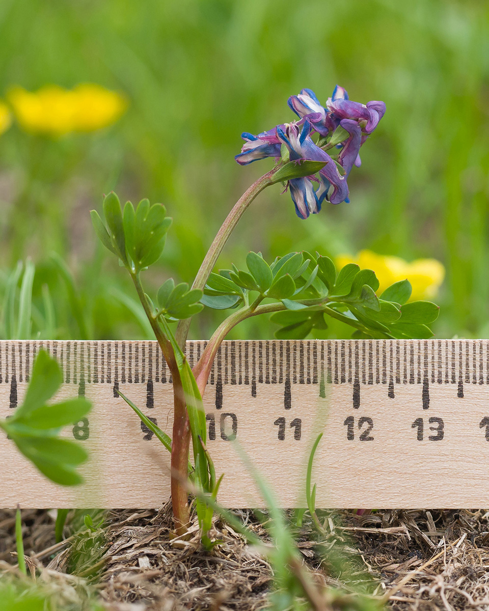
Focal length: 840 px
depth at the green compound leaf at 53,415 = 0.105 m.
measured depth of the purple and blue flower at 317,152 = 0.114 m.
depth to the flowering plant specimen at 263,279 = 0.119 m.
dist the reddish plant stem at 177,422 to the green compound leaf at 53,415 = 0.019 m.
